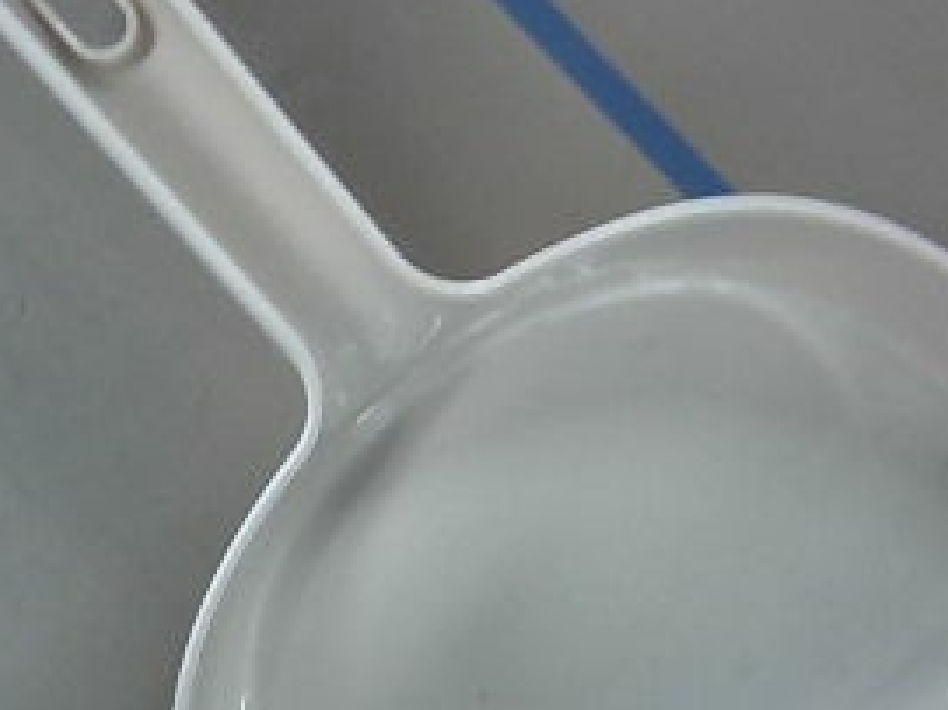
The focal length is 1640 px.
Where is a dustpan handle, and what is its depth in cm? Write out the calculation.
Pixel: (281, 267)
Opposite edges: (110, 153), (229, 51)
Size in the image = √((229 − 110)² + (153 − 51)²) = 157 px
Physical size ≈ 3.3 cm
Distance from the camera = focal length × physical size / size in the image = 1640 × 3.3 / 157 = 34.5 cm
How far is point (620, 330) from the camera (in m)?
0.388
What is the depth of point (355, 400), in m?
0.375
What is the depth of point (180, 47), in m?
0.328
